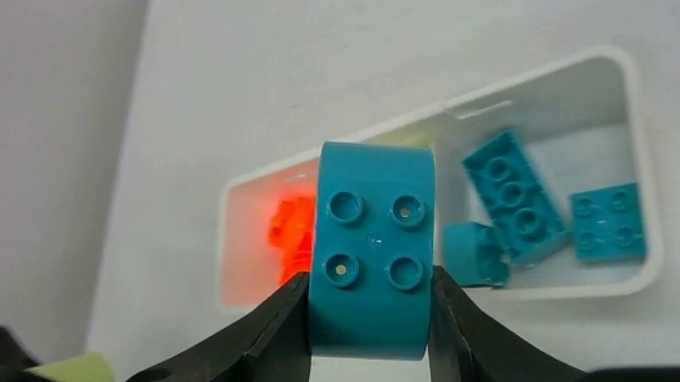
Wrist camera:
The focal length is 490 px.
Measured end to end, the blue brick seen at <530, 227> is approximately 6.6 centimetres.
The length of the cyan-blue lego seen at <376, 190> is about 5.7 centimetres.
The blue brick seen at <530, 227> has a width of 3.0 centimetres.
The estimated width of the cyan-blue lego seen at <376, 190> is 3.1 centimetres.
